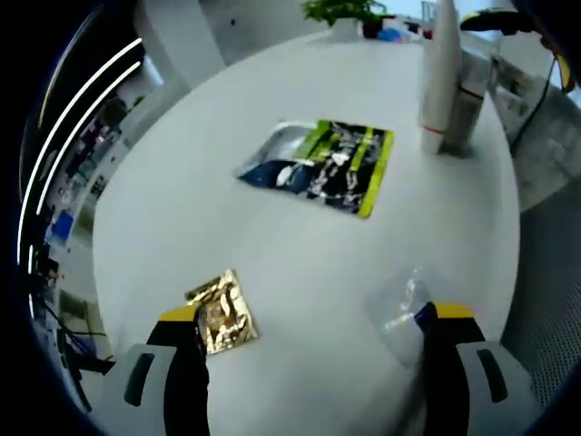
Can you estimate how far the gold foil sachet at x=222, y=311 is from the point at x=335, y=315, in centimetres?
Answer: Approximately 9.3 centimetres.
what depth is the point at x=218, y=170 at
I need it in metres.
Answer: Estimated at 0.228 metres.
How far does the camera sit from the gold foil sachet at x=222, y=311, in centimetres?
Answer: 14.0 centimetres from the camera.
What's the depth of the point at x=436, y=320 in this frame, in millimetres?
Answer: Somewhere near 70 millimetres.
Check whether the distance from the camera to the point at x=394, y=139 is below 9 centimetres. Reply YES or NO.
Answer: NO
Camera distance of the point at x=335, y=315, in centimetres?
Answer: Depth: 12.3 centimetres.
